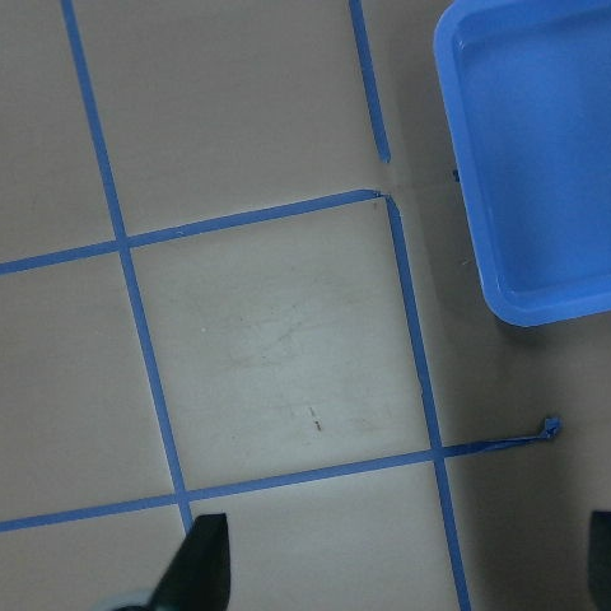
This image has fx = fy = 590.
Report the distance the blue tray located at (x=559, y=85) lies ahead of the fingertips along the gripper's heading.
Roughly 35.5 cm.
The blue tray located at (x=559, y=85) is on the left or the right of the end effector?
Right, no doubt.
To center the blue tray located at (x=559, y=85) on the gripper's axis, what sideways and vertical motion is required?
Move 14.5 cm right and 20.3 cm up.
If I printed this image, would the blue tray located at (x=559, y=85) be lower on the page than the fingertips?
No.
